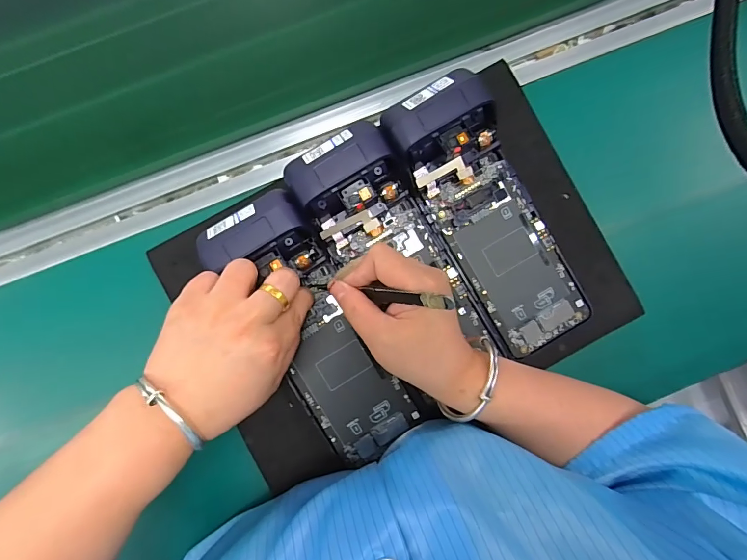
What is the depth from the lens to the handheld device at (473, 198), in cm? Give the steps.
Opposite edges: (427, 85), (553, 340)
Physical size across the view ≈ 22.8 cm
Size in pixels = √((553 − 427)² + (340 − 85)²) = 284 px
Focal length ≈ 390 px
Distance from the camera = focal length × physical size ÷ size in pixels = 390 × 22.8 ÷ 284 = 31.3 cm
